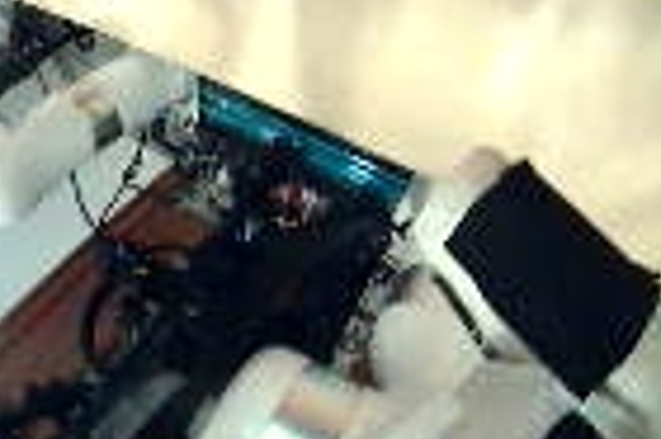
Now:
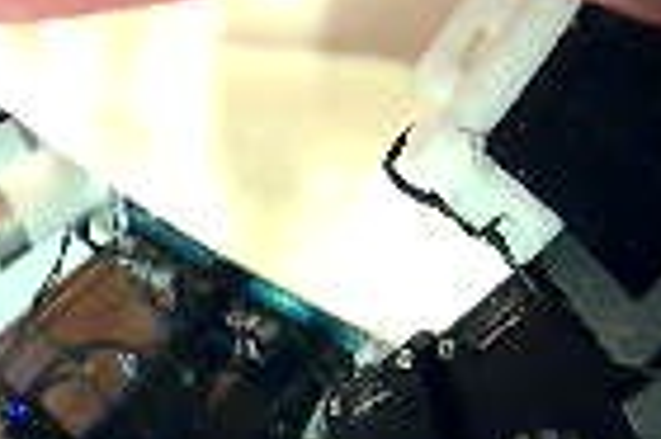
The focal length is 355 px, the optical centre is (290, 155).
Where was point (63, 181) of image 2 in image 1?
[147, 75]
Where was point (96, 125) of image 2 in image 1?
[185, 17]
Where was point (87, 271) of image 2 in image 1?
[139, 201]
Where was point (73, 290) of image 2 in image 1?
[126, 219]
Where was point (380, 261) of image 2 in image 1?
[412, 95]
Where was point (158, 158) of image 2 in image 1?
[239, 34]
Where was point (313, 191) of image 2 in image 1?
[362, 41]
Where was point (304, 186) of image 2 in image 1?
[355, 38]
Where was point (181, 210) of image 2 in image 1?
[256, 77]
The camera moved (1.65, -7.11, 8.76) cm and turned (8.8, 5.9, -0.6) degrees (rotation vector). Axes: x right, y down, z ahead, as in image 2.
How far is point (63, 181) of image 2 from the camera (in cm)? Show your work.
Same point in image 1: (147, 75)
Lens distortion: too large to triangulate
Depth by eye ≈ 35.0 cm
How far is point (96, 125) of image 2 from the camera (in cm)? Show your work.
Same point in image 1: (185, 17)
Lens distortion: too large to triangulate
Depth by eye ≈ 28.8 cm
